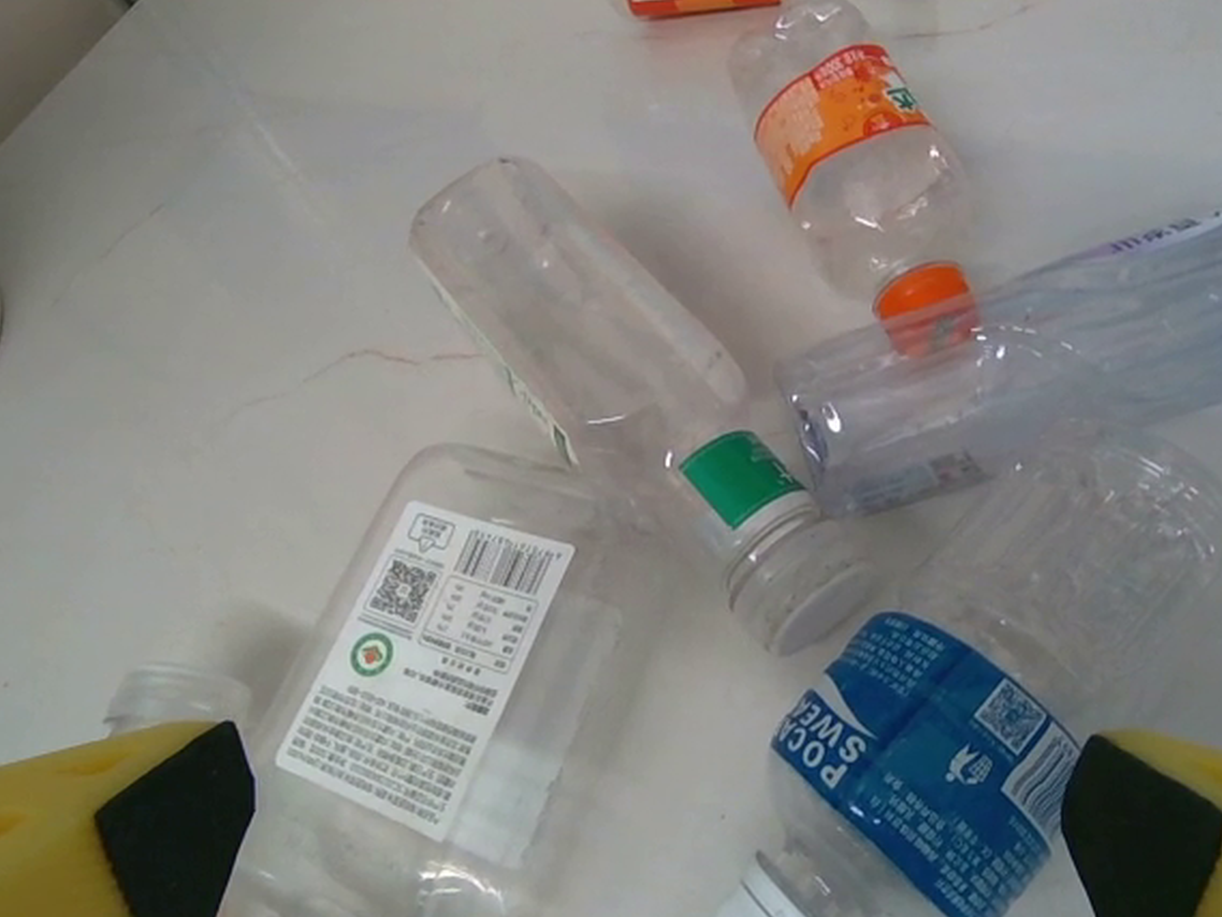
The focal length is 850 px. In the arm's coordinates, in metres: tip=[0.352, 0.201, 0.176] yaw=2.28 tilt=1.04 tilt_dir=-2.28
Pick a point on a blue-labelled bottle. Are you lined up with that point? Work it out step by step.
Blue-labelled bottle: at (928, 754)
Spot straight below the gripper: (783, 877)
Error right in the picture ≈ 0.035 m
Error up in the picture ≈ 0.020 m
Picture right, in the arm's axes = (cos(yaw), sin(yaw)) = (cos(2.28), sin(2.28)) = (-0.651, 0.759)
Picture up, in the arm's axes = (-sin(yaw), cos(yaw)) = (-0.759, -0.651)
Move = error right * picture right + error up * picture up = 0.035 * (-0.651, 0.759) + 0.020 * (-0.759, -0.651) = (-0.038, 0.014) m
New position = tip + move = (0.352, 0.201) + (-0.038, 0.014) = (0.314, 0.215) m
Distance to move = sqrt((-0.038)^2 + 0.014^2) = 0.040 m
Lined up (within 0.02 m)? 0.040 >= 0.02, so no
